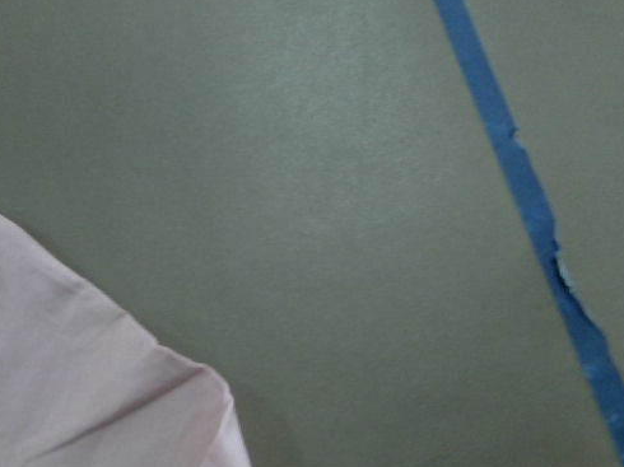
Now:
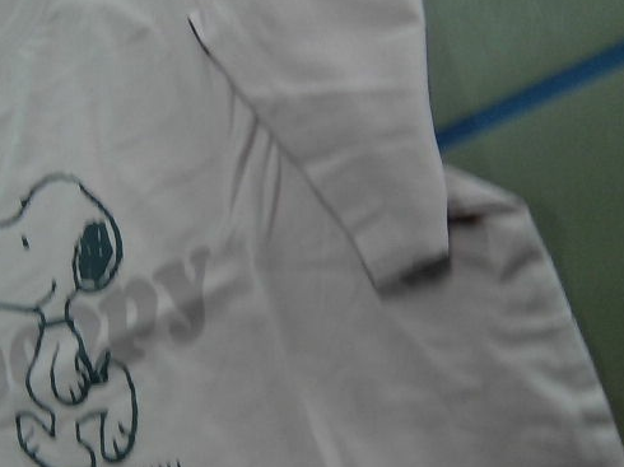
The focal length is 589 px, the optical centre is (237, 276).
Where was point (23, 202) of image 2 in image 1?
out of view
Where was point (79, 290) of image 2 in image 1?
out of view
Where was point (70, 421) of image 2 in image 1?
out of view
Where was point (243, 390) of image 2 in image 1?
out of view
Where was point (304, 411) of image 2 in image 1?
out of view
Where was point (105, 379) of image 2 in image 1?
out of view
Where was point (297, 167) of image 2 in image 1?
out of view
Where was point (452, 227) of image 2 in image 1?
out of view
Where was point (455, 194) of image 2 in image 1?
out of view
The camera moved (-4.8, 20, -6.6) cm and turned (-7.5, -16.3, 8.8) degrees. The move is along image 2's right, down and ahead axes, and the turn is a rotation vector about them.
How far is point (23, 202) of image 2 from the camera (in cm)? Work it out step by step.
In image 1: out of view, so can't triangulate
Estimated depth ≈ 35.0 cm
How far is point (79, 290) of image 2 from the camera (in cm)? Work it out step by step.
In image 1: out of view, so can't triangulate
Estimated depth ≈ 32.8 cm
